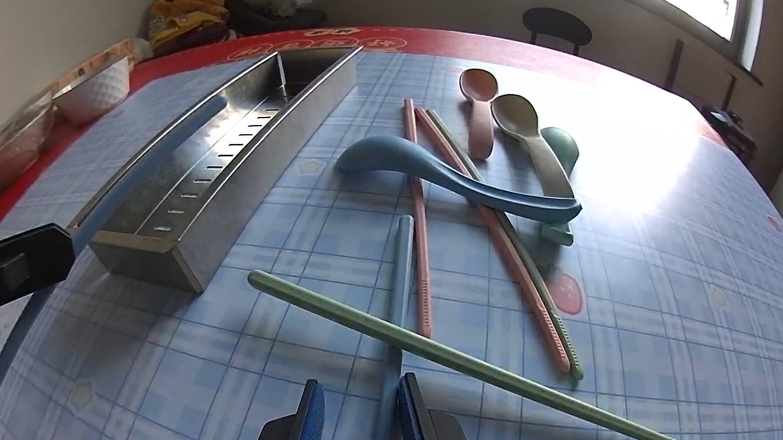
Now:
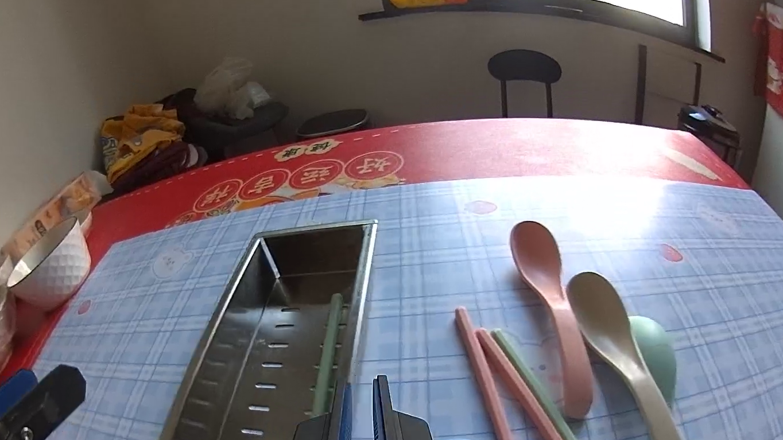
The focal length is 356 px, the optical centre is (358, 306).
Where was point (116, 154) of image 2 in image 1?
[161, 27]
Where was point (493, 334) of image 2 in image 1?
[427, 111]
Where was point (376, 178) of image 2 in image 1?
[379, 48]
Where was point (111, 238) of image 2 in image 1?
[150, 77]
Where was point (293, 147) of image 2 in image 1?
[321, 29]
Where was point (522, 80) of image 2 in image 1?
[552, 35]
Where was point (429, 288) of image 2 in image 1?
[391, 93]
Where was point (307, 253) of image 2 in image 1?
[309, 66]
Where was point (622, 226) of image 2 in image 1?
[570, 103]
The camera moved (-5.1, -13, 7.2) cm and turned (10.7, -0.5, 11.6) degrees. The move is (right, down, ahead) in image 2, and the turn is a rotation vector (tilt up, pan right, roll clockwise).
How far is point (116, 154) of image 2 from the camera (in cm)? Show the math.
Match in image 1: (161, 27)
Lens distortion: too large to triangulate
Depth ≈ 70.7 cm
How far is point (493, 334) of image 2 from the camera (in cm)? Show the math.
Match in image 1: (427, 111)
Lens distortion: too large to triangulate
Depth ≈ 19.9 cm
